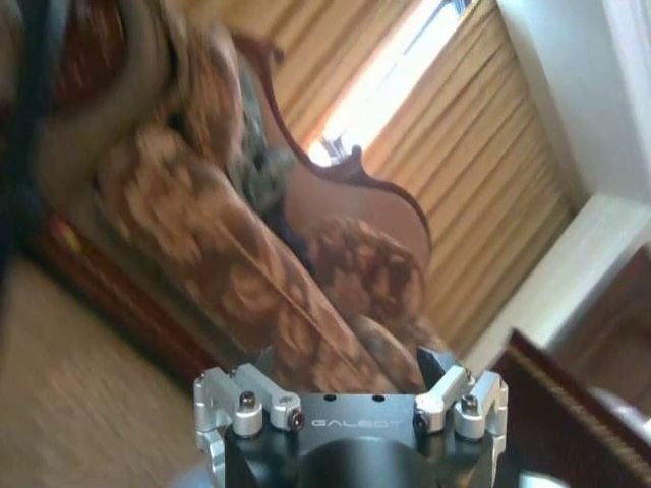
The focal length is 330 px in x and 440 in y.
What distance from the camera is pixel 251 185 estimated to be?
130.2 centimetres

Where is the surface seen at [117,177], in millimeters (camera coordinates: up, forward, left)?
(121, 758, 490)

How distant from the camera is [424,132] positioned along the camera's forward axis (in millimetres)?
2618

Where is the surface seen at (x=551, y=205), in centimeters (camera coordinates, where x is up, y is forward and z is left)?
(29.2, 309.9, -207.8)

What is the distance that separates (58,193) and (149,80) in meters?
0.295

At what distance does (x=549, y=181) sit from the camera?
119.37 inches

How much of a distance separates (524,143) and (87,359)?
320.3 centimetres

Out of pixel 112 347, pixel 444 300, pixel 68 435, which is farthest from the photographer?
pixel 444 300

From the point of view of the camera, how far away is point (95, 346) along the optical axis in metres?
0.870

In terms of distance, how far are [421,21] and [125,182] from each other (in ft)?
7.762

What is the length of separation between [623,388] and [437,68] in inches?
85.08

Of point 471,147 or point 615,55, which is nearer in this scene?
point 615,55

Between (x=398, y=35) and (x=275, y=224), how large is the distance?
156.1cm

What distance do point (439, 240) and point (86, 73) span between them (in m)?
2.663

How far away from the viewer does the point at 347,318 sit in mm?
1628

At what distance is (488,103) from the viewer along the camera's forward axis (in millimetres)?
2706

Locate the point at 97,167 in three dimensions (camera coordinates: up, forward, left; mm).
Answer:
(144, 789, 560)

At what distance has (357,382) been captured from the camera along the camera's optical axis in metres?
1.068

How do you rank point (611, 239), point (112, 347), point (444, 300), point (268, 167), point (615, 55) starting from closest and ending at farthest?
point (112, 347)
point (268, 167)
point (615, 55)
point (611, 239)
point (444, 300)

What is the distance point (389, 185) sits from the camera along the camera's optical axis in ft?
6.816

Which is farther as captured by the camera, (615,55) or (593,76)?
(593,76)

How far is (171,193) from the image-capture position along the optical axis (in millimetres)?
793

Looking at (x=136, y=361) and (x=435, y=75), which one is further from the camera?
(x=435, y=75)
